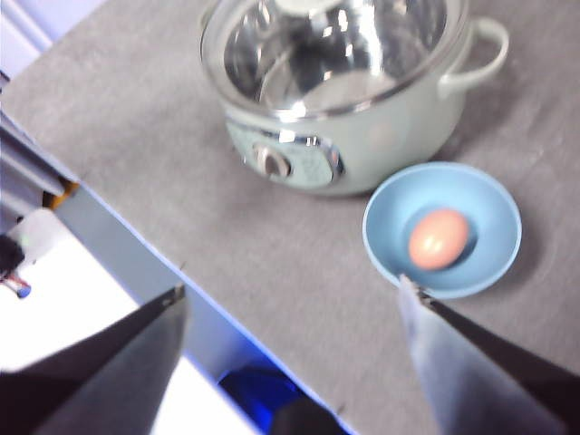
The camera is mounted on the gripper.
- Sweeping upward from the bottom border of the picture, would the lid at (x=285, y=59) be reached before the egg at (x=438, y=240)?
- no
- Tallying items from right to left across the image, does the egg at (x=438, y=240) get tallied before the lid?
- yes
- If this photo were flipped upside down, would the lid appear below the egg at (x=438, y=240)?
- yes
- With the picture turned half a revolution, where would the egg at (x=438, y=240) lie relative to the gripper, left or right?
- left
